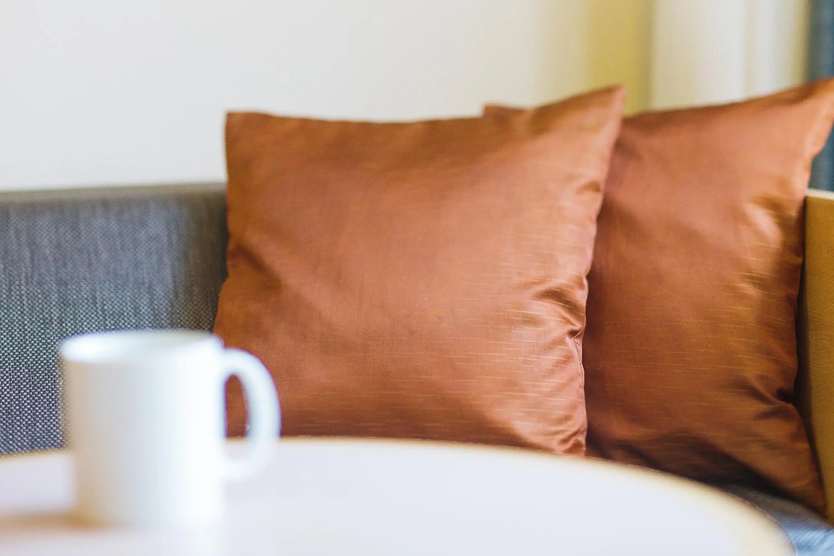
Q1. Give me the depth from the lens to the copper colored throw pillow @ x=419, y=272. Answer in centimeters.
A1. 141 centimeters

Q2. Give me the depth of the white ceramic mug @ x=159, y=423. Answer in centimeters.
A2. 79 centimeters

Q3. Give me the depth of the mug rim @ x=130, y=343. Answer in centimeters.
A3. 84 centimeters

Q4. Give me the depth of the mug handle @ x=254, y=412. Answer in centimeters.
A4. 84 centimeters

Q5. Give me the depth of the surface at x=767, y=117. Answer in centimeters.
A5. 150 centimeters

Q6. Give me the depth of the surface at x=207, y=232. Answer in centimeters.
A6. 165 centimeters

